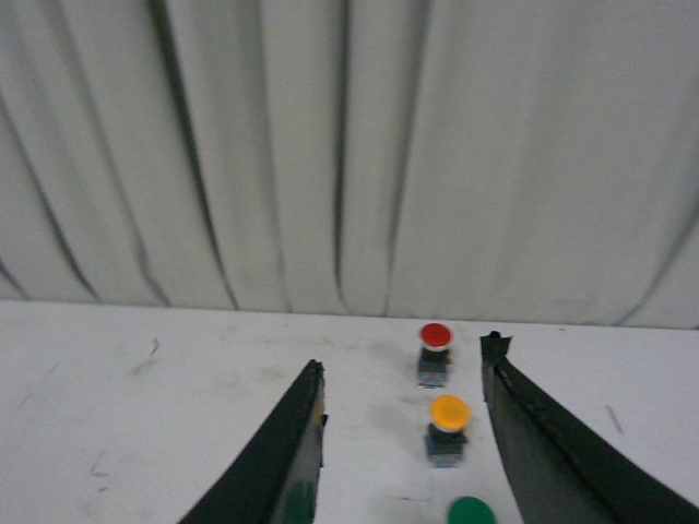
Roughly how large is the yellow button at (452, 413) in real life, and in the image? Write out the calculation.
Actual size ≈ 3.7 cm
Edge pixels: (429, 413), (470, 413)
Apparent size = 470 − 429 = 41 px
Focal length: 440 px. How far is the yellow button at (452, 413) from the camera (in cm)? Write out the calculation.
Depth = focal length × actual size ÷ apparent size = 440 × 3.7 ÷ 41 = 39.7 cm
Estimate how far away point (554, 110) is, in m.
0.416
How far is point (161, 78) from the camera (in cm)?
43.1
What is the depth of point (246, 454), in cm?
7.1
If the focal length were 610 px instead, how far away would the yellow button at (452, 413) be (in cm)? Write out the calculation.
Depth = focal length × actual size ÷ apparent size = 610 × 3.7 ÷ 41 = 55.0 cm
